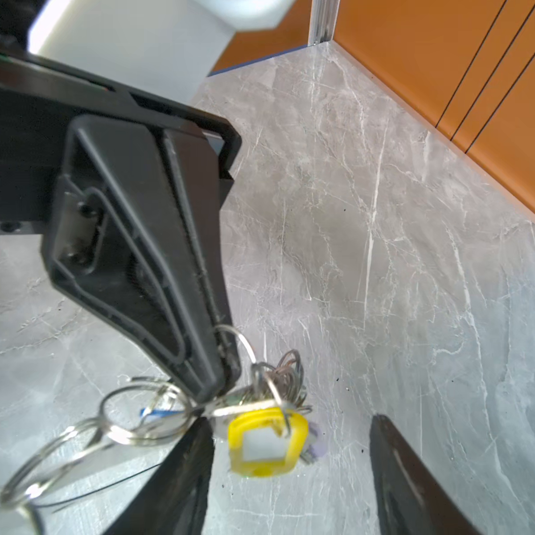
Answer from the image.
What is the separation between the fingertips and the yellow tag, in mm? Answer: 16 mm
